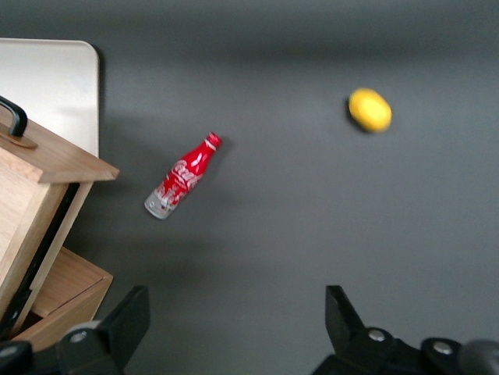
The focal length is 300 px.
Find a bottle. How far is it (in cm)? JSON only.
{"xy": [182, 187], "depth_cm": 56.4}
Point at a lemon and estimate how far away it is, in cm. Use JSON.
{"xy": [369, 110], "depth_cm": 52.4}
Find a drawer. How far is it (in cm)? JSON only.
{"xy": [76, 303], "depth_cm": 52.7}
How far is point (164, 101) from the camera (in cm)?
58.5
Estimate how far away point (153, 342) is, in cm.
64.1
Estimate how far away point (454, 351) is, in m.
0.092
